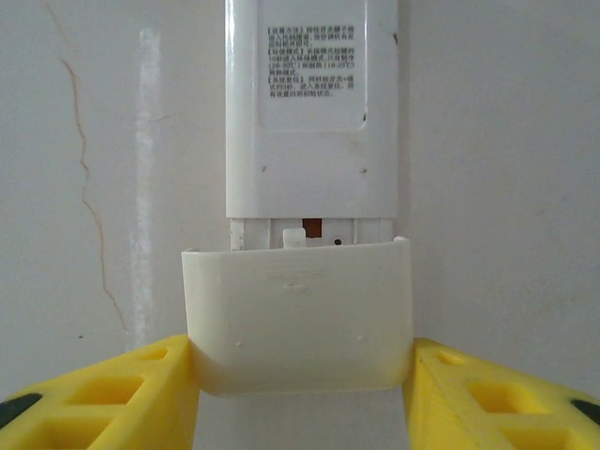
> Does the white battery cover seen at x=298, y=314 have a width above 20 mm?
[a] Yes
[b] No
a
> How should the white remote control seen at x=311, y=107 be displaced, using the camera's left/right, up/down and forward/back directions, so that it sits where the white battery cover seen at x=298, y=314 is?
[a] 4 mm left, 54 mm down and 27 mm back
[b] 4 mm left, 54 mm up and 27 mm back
a
